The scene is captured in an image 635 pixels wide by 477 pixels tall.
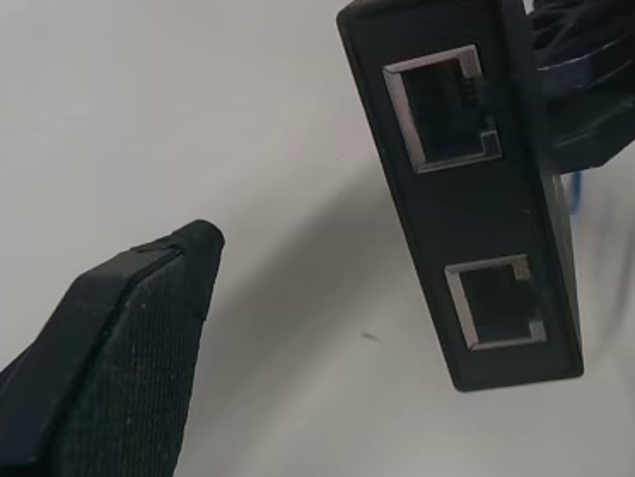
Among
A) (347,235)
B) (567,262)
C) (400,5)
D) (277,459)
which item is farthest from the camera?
(347,235)

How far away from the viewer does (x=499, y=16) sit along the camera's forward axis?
8.8cm

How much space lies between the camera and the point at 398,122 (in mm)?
100

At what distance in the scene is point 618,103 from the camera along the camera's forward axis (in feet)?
0.47

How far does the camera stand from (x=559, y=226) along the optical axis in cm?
11.1

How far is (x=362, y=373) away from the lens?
236mm

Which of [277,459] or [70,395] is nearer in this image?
[70,395]

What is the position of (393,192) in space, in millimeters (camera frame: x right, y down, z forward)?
(12, -7, 106)

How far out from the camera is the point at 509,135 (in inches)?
3.84

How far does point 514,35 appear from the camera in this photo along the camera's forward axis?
9.5 centimetres

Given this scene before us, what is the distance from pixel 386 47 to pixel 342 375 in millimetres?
156

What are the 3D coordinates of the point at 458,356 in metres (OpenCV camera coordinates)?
(0.025, 0.021, 0.118)

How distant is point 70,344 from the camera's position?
71mm

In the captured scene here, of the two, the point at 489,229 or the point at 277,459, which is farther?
the point at 277,459

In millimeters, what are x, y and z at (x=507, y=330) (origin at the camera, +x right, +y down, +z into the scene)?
(33, 16, 114)

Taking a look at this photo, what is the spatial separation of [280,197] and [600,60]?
163 mm

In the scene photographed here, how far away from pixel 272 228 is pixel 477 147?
17.3cm

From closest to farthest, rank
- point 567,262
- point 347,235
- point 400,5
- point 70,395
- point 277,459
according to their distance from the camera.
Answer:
point 70,395
point 400,5
point 567,262
point 277,459
point 347,235

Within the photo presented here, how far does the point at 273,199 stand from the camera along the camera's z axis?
0.28 m

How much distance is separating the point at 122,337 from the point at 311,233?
0.20 meters

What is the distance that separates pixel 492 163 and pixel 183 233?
47mm

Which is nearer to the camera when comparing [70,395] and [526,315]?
[70,395]
